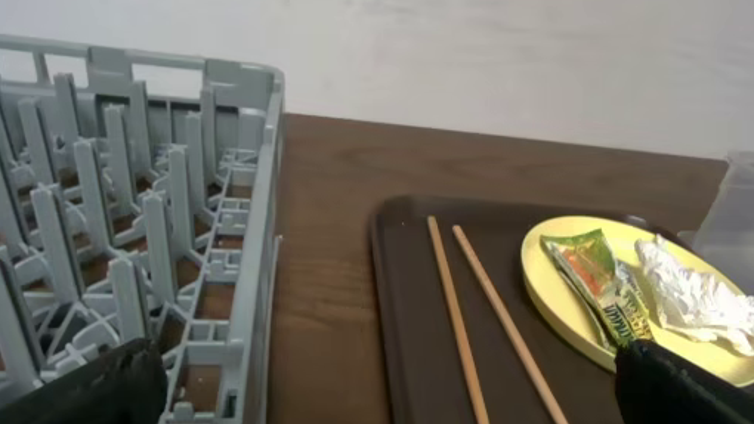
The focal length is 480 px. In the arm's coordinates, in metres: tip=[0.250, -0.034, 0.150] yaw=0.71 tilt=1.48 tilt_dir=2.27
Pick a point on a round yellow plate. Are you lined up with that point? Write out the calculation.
Round yellow plate: at (741, 368)
Where the gripper would land if it went straight down: below the image
Gap right in the image ≈ 0.271 m
Gap up in the image ≈ 0.155 m
Image right, in the arm's axes = (cos(yaw), sin(yaw)) = (cos(0.71), sin(0.71)) = (0.758, 0.652)
Image up, in the arm's axes = (-sin(yaw), cos(yaw)) = (-0.652, 0.758)
Move = gap right × image right + gap up × image up = 0.271 × (0.758, 0.652) + 0.155 × (-0.652, 0.758) = (0.104, 0.294) m
New position = tip + move = (0.250, -0.034) + (0.104, 0.294) = (0.354, 0.260) m
Length of the move = √(0.104² + 0.294²) = 0.312 m
Lined up (within 0.02 m)? 0.312 ≥ 0.02, so no
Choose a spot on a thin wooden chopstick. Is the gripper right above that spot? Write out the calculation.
Thin wooden chopstick: at (484, 279)
Where the gripper would land if it went straight down: below the image
Gap right in the image ≈ 0.102 m
Gap up in the image ≈ 0.221 m
Image right, in the arm's axes = (cos(yaw), sin(yaw)) = (cos(0.71), sin(0.71)) = (0.758, 0.652)
Image up, in the arm's axes = (-sin(yaw), cos(yaw)) = (-0.652, 0.758)
Move = gap right × image right + gap up × image up = 0.102 × (0.758, 0.652) + 0.221 × (-0.652, 0.758) = (-0.067, 0.234) m
New position = tip + move = (0.250, -0.034) + (-0.067, 0.234) = (0.183, 0.200) m
Length of the move = √((-0.067)² + 0.234²) = 0.243 m
Lined up (within 0.02 m)? 0.243 ≥ 0.02, so no
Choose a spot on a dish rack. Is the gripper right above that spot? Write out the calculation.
Dish rack: at (96, 240)
Where the gripper would land if it went straight down: below the image
Gap right in the image ≈ -0.172 m
Gap up in the image ≈ 0.191 m
Image right, in the arm's axes = (cos(yaw), sin(yaw)) = (cos(0.71), sin(0.71)) = (0.758, 0.652)
Image up, in the arm's axes = (-sin(yaw), cos(yaw)) = (-0.652, 0.758)
Move = gap right × image right + gap up × image up = -0.172 × (0.758, 0.652) + 0.191 × (-0.652, 0.758) = (-0.255, 0.033) m
New position = tip + move = (0.250, -0.034) + (-0.255, 0.033) = (-0.005, -0.001) m
Length of the move = √((-0.255)² + 0.033²) = 0.257 m
Lined up (within 0.02 m)? 0.257 ≥ 0.02, so no
